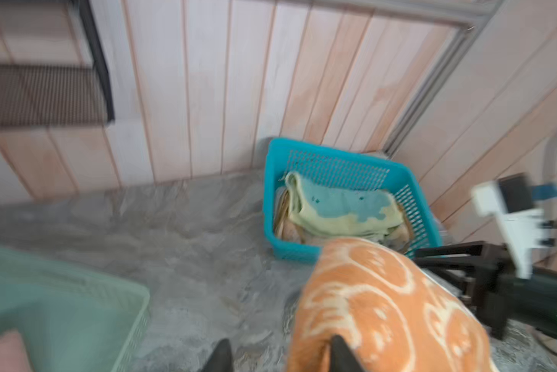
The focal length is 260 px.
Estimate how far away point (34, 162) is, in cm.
42.6
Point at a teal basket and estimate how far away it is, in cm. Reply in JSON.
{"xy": [331, 167], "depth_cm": 60.7}
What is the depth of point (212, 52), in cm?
42.3
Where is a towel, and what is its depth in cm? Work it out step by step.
Location: (334, 212)
Endpoints: (289, 200), (401, 223)
Apparent span = sqrt((401 - 289)^2 + (223 - 200)^2) = 114 px
True span ≈ 24.1 cm
Depth = focal length * true span / apparent span = 260 * 24.1 / 114 = 55.0 cm
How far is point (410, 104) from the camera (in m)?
0.751
